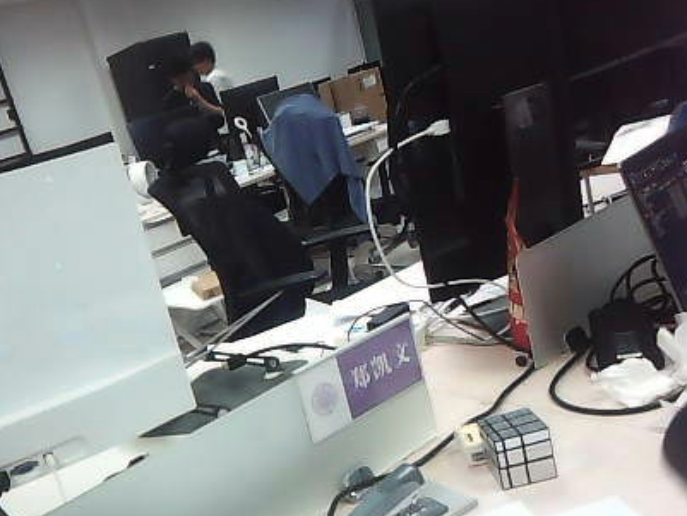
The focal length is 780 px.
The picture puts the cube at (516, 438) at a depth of 80.3 centimeters.
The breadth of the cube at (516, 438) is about 6.3 centimeters.
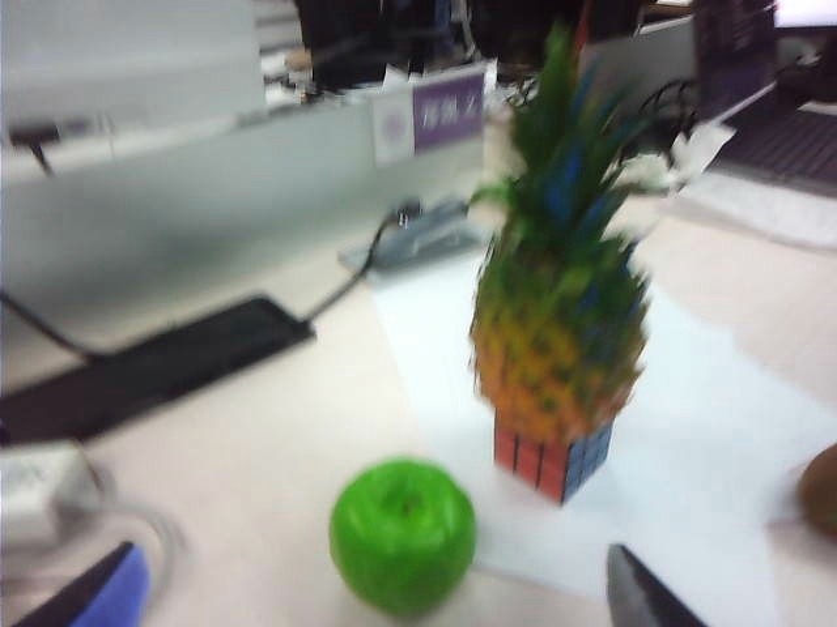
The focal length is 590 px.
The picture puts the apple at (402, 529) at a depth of 30.0 centimeters.
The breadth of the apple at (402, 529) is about 7.4 centimeters.
